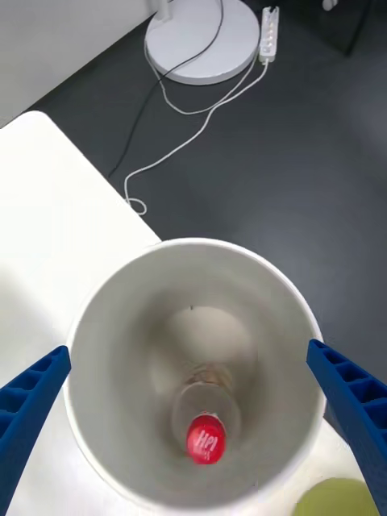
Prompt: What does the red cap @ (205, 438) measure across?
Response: approximately 2.8cm

